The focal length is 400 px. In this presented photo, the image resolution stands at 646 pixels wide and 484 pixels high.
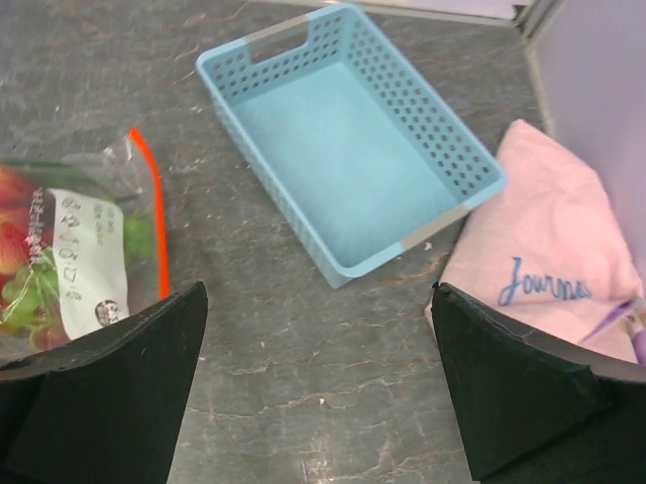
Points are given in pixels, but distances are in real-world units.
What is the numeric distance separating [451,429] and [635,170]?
0.355 meters

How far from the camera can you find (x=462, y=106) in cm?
54.0

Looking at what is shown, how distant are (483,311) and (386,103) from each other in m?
0.440

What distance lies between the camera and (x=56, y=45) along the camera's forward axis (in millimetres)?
508

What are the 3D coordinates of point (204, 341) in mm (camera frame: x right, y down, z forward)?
(-117, 97, 388)

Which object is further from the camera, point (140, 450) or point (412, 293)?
point (412, 293)

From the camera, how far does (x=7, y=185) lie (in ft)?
1.047

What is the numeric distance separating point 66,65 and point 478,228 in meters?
0.548

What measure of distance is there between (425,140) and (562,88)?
26.2 centimetres

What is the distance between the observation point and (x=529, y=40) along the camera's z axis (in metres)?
0.622

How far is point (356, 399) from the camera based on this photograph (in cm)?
38.2

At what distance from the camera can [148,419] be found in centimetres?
10.0

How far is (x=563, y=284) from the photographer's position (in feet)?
1.373

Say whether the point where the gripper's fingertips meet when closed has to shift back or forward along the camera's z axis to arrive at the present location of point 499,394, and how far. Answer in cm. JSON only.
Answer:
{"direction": "back", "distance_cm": 5.6}

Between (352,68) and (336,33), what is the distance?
0.162ft

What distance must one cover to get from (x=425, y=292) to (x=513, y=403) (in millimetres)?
351

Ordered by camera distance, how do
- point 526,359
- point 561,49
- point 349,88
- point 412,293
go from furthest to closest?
point 561,49
point 349,88
point 412,293
point 526,359

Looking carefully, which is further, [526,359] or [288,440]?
[288,440]

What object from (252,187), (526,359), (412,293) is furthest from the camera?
(252,187)

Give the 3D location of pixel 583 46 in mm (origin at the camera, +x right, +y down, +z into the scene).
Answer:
(355, -268, 531)

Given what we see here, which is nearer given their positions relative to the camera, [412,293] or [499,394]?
[499,394]

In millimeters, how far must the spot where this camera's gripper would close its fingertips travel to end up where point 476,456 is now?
74

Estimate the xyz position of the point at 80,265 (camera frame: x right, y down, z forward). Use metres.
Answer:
(-0.184, 0.017, 0.296)

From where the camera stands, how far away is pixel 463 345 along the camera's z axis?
116 millimetres

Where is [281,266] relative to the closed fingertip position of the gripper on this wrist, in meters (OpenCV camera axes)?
(-0.043, 0.008, 0.276)

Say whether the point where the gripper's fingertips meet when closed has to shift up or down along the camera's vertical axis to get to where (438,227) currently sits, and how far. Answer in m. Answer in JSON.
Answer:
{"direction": "up", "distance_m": 0.032}

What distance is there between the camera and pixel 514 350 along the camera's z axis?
0.281 feet
